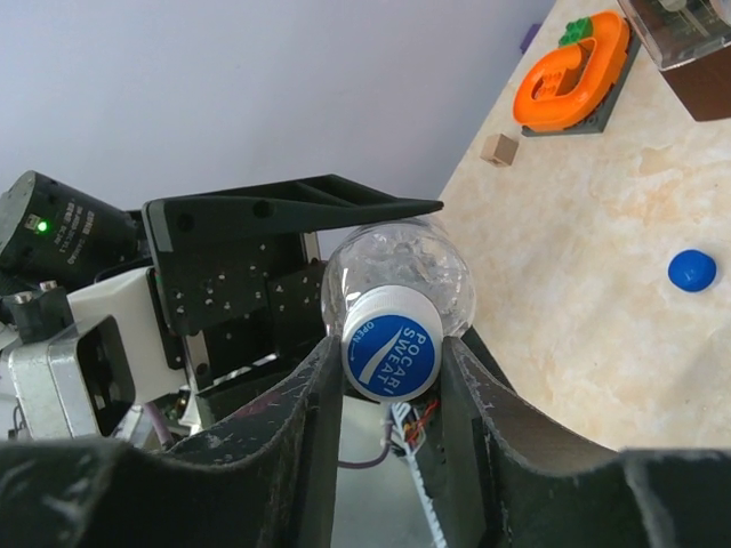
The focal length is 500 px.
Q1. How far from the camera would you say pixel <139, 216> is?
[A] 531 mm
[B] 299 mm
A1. B

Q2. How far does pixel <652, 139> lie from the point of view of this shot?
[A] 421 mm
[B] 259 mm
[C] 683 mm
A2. A

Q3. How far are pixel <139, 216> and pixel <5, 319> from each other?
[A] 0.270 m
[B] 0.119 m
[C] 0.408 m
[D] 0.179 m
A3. B

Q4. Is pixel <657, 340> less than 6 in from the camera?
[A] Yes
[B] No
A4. B

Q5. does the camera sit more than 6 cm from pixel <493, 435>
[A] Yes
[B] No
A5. A

